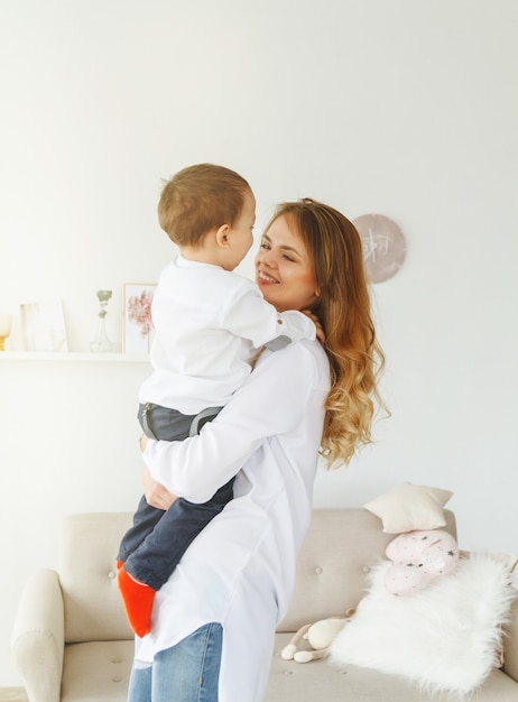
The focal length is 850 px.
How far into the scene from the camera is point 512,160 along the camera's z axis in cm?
367

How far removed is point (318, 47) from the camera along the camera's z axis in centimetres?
350

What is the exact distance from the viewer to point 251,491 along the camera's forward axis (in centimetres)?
149

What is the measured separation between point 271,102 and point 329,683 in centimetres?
223

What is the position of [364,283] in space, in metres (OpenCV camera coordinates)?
(0.22, -0.14, 1.74)

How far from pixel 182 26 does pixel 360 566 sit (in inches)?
88.0

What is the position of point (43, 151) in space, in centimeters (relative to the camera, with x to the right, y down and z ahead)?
(-86, -79, 335)

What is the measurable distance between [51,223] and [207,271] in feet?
6.52

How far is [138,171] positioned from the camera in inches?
134

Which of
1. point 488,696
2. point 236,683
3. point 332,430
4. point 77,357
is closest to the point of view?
point 236,683

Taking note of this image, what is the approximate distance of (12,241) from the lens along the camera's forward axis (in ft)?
11.0

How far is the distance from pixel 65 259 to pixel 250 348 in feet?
6.33

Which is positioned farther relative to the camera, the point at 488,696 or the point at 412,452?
the point at 412,452

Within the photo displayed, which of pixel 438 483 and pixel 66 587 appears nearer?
pixel 66 587

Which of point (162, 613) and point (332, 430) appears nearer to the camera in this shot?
point (162, 613)

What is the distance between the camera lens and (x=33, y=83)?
3.34m

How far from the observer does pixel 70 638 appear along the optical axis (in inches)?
117

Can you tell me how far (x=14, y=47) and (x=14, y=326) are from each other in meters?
1.10

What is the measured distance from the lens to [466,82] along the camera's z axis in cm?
363

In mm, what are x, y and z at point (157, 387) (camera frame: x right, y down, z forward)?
(-189, 68, 1571)

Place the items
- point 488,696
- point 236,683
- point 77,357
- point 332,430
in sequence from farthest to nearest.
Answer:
point 77,357, point 488,696, point 332,430, point 236,683

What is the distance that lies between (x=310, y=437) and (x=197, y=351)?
0.26m

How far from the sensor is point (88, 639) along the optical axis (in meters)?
2.98
